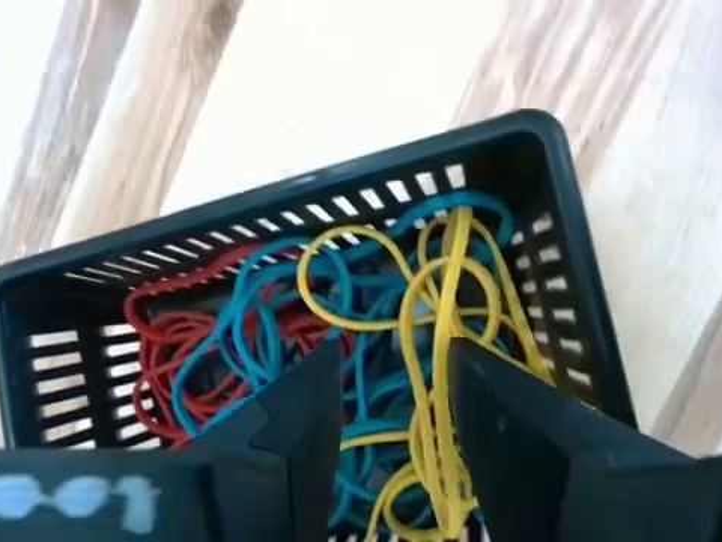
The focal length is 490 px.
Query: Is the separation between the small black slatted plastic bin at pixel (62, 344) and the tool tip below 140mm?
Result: Yes.
